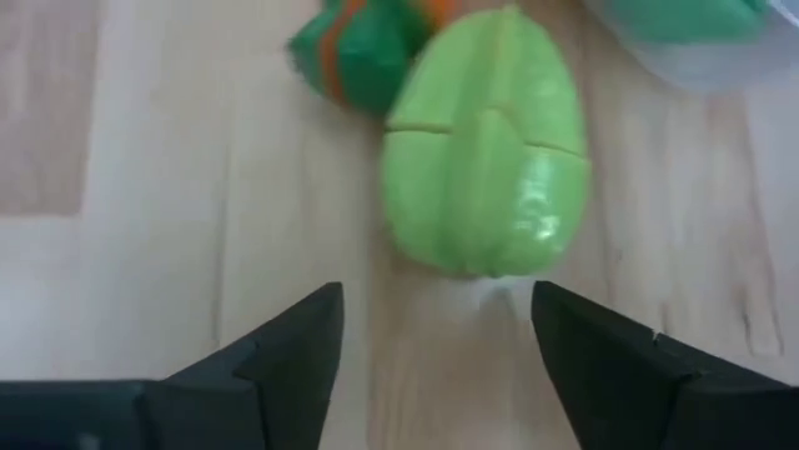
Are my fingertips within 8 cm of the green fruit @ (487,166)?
yes

